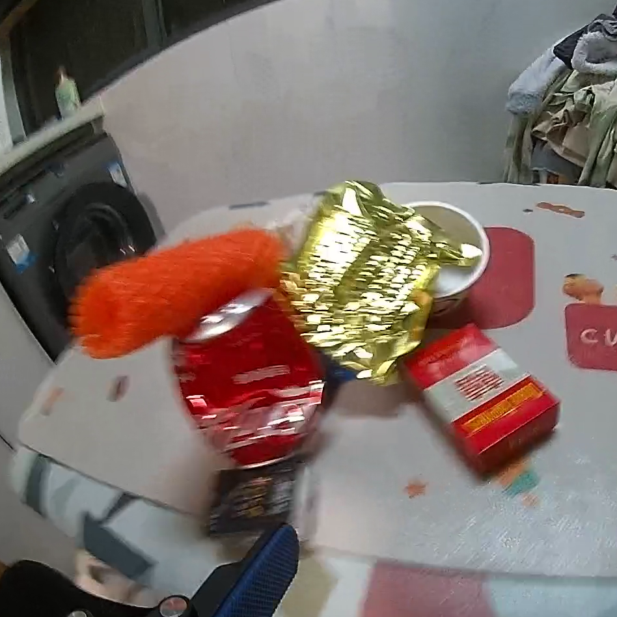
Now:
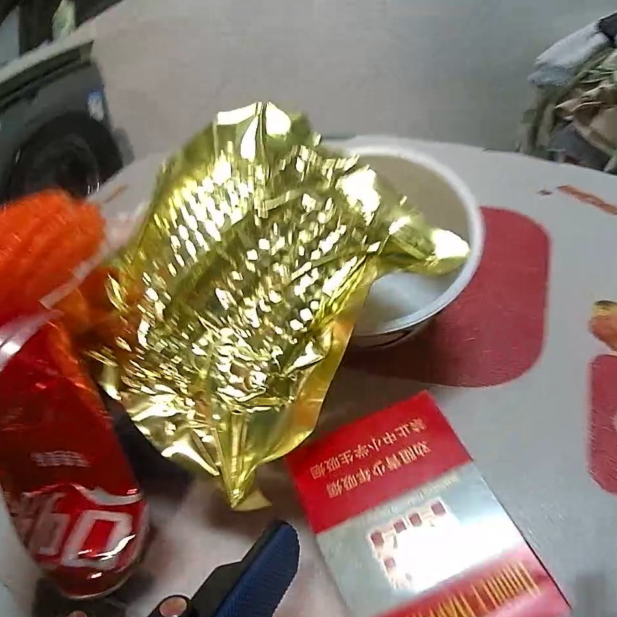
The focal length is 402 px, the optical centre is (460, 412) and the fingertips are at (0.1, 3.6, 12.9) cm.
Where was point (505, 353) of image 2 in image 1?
[510, 309]
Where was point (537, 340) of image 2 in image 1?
[530, 300]
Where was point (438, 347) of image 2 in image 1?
[471, 310]
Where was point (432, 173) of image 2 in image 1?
[454, 213]
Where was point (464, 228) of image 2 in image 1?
[478, 242]
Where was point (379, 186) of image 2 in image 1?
[427, 223]
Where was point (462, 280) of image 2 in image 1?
[480, 269]
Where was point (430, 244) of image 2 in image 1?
[460, 252]
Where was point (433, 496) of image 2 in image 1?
[484, 363]
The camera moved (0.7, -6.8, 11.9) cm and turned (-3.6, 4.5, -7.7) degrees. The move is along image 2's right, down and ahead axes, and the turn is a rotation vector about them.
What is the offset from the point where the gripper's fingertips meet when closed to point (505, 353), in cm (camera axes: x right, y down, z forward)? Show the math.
In image 1: (510, 309)
Lens distortion: small
Corrected for the turn = (510, 309) rotated by (3.6, -4.5, 7.7) degrees = (494, 288)
Parallax in y = 288 − 353 = -65 px
Pixels from centre = 288 − 412 = -124 px
Depth = (focal length × move down − pixels from centre × move ahead) ÷ parallax = (402 × (-6.8) − (-124) × 11.9) ÷ (-65) = (-2733.6 − (-1475.6)) ÷ (-65) = -1258 ÷ (-65) = 19.4 cm
Right of the camera = (x − centre x) × depth ÷ focal length = (505 − 460) × 19.4 ÷ 402 = 2.2 cm
Down from the camera = (y − centre y) × depth ÷ focal length = (353 − 412) × 19.4 ÷ 402 = -2.8 cm
From the fingertips = (right, down, depth) − fingertips = (2.2, -2.8, 19.4) − (0.1, 3.6, 12.9) = (2.1, -6.4, 6.5) cm
Would closing now pinch that exact spot? no
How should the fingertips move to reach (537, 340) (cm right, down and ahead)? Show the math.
In image 1: (530, 300)
Lens distortion: too large to triangulate
Estimated depth ≈ 19.3 cm
Right of the camera = (x − centre x) × depth ÷ focal length = (537 − 460) × 19.3 ÷ 402 = 3.7 cm
Down from the camera = (y − centre y) × depth ÷ focal length = (340 − 412) × 19.3 ÷ 402 = -3.5 cm
From the fingertips = (right, down, depth) − fingertips = (3.7, -3.5, 19.3) − (0.1, 3.6, 12.9) = (3.6, -7.1, 6.4) cm
Would closing now pinch that exact spot? no
